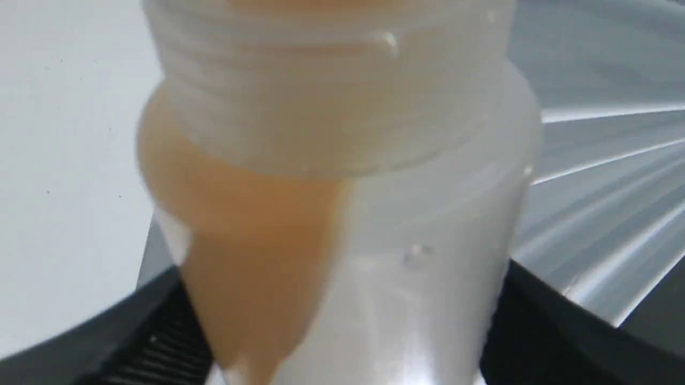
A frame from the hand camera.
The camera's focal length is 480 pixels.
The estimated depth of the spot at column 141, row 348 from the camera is 3.0 inches.
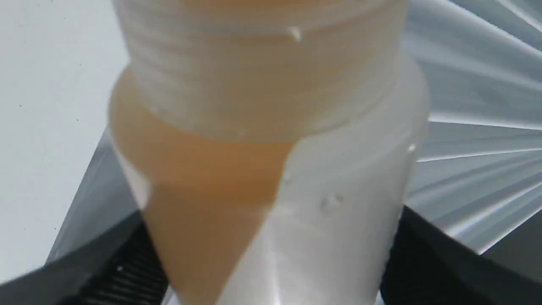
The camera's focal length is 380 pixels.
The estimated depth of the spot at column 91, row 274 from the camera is 2.8 inches.
